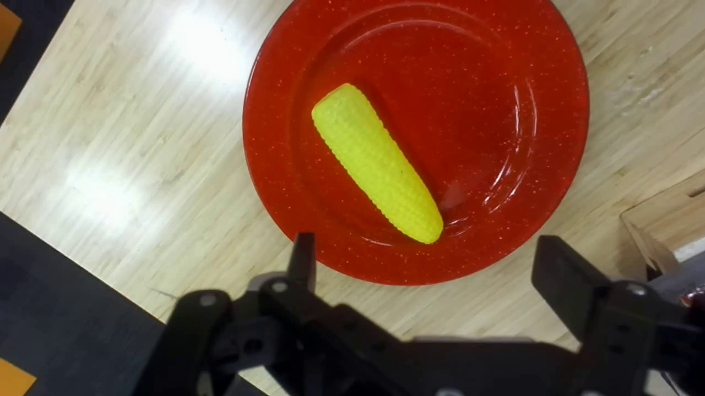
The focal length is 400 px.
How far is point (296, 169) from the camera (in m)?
0.328
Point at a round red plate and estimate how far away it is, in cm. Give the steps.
Position in the image: (468, 110)
Endpoints: (244, 142), (585, 142)
Apparent size = 585 - 244 = 341 px
True size ≈ 25.7 cm
Distance = focal length × true size / apparent size = 400 × 25.7 / 341 = 30.1 cm
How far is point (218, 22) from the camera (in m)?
0.295
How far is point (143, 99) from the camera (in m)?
0.320
